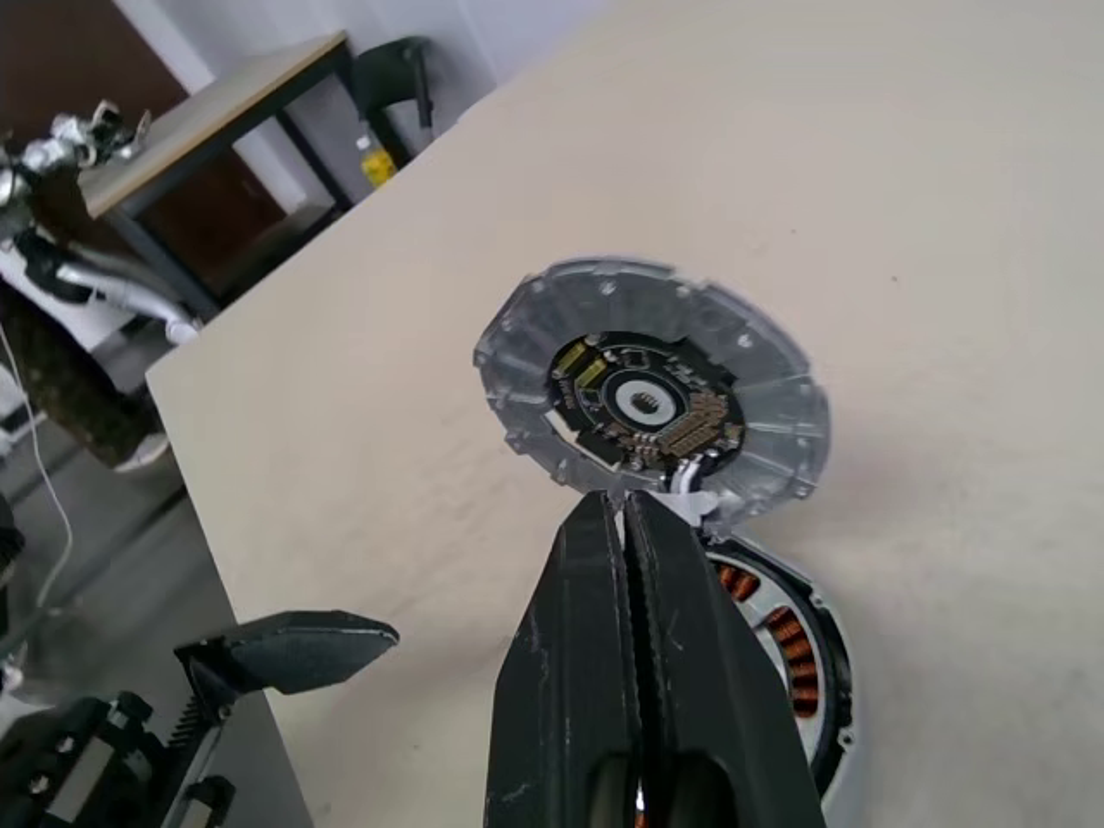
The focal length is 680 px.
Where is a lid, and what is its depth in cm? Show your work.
Pixel: (630, 375)
Edge pixels: (487, 331), (826, 448)
Apparent span = √((826 − 487)² + (448 − 331)²) = 359 px
Actual span ≈ 8.6 cm
Depth = focal length × actual span / apparent span = 680 × 8.6 / 359 = 16.3 cm
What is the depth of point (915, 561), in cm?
19.8
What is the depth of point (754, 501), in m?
0.182
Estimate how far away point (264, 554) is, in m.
0.348
